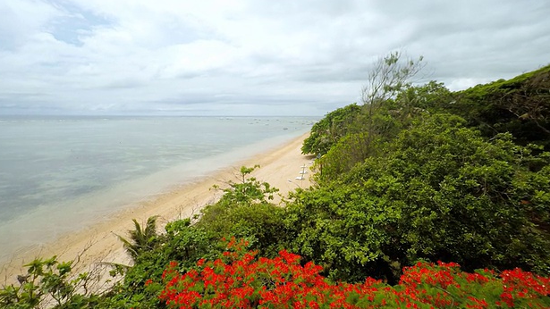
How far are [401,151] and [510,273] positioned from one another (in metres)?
4.29

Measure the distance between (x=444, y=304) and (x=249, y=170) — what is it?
23.6ft

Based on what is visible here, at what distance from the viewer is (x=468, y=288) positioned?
334 cm

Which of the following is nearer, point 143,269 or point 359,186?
point 143,269

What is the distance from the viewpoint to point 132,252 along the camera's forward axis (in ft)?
20.9

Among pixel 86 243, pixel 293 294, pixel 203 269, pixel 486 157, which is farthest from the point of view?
pixel 86 243

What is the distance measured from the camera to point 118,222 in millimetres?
12778

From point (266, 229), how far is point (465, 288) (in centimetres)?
425

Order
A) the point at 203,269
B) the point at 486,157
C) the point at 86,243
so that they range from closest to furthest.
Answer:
the point at 203,269, the point at 486,157, the point at 86,243

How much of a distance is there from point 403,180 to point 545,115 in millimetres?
6224

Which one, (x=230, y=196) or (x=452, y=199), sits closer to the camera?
(x=452, y=199)

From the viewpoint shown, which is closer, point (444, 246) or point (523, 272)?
point (523, 272)

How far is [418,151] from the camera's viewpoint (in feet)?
23.4

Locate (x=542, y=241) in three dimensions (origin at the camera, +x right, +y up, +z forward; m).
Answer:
(5.15, -1.69, 4.45)

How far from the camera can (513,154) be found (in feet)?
20.0

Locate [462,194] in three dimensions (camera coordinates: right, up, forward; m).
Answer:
(4.16, -0.89, 5.12)

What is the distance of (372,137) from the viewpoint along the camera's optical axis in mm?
11073

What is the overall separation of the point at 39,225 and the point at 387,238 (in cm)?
1693

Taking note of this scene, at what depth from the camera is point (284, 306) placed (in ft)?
11.3

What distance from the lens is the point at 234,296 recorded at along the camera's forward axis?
11.9 feet

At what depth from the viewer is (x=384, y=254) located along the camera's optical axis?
15.9 feet

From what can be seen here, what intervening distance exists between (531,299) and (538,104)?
8.46 metres

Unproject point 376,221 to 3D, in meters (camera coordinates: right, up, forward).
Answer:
(2.28, -1.52, 5.16)
